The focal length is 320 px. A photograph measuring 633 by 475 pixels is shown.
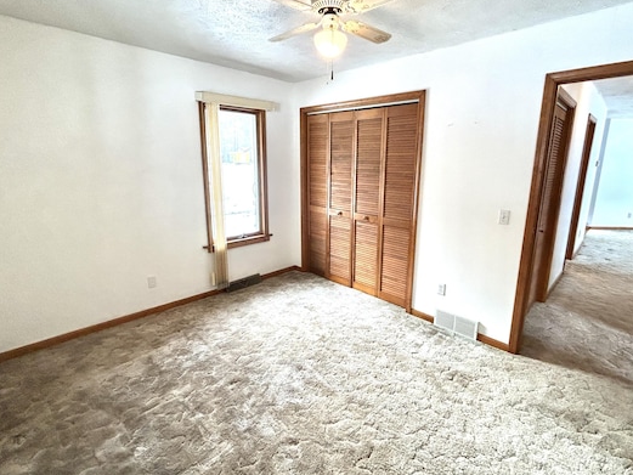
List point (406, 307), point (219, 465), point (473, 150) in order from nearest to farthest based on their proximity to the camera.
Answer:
point (219, 465) → point (473, 150) → point (406, 307)

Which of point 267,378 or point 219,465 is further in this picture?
point 267,378

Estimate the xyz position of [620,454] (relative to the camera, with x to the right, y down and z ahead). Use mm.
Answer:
(1563, 1111, 1619)

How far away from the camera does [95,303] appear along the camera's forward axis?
2.81m

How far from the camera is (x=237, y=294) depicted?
3.58m

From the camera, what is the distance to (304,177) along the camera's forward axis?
12.9ft

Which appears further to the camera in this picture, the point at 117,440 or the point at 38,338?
the point at 38,338

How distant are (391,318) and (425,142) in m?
1.65

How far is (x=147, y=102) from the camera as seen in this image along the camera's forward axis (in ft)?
9.16

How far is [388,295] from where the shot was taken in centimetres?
336

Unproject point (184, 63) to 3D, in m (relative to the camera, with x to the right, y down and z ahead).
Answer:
(-1.21, -1.61, 2.93)

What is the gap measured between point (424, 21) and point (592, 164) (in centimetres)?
431

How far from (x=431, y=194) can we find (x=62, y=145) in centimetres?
298

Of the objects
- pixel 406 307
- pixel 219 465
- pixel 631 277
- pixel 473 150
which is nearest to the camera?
pixel 219 465

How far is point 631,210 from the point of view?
679cm

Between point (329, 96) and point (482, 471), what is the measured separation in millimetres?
3341

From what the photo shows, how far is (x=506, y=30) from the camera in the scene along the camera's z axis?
213cm

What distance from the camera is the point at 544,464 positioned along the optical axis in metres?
1.59

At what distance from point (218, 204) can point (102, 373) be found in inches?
66.6

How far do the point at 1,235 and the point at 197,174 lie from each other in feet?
4.83

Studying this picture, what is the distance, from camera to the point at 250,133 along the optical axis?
11.9 ft

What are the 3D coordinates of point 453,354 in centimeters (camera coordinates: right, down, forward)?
(108, 91, 249)
